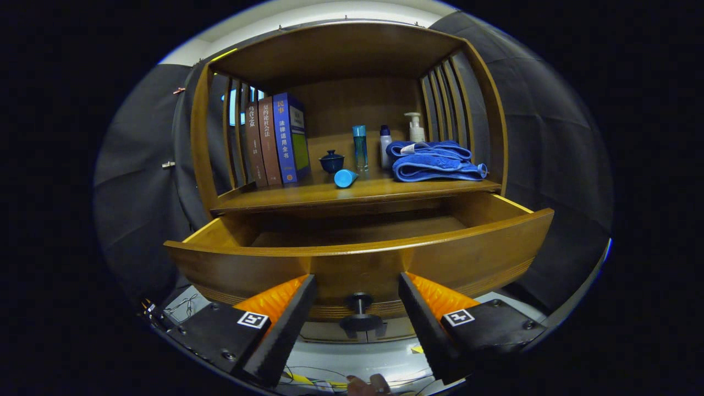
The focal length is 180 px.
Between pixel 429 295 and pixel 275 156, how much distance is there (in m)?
0.447

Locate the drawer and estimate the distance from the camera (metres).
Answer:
[440,258], 0.140 metres

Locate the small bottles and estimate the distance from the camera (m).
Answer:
[360,145], 0.482 m

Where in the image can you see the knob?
[360, 315]

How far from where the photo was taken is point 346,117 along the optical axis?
1.714 ft

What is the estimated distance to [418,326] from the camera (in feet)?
0.267

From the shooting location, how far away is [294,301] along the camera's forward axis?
97 millimetres

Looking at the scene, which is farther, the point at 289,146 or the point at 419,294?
the point at 289,146

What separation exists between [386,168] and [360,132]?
136 millimetres

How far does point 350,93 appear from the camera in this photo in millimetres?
482

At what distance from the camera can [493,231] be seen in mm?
135

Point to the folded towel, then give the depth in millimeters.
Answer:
(434, 160), 297 millimeters

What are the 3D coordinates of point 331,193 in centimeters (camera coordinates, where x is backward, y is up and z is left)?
(-29.8, 2.2, 4.1)

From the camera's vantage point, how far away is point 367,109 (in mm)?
506

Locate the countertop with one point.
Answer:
[352, 192]

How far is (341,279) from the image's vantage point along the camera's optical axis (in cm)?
14.4

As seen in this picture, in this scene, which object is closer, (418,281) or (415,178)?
(418,281)

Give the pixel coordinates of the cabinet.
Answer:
(341, 55)

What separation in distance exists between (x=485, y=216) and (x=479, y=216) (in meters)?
0.021

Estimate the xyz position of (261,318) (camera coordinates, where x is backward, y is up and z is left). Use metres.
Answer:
(-0.065, -0.067, 0.049)

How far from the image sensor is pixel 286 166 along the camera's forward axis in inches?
16.52

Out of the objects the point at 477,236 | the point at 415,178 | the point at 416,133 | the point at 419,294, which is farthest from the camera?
the point at 416,133

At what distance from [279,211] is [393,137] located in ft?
1.494
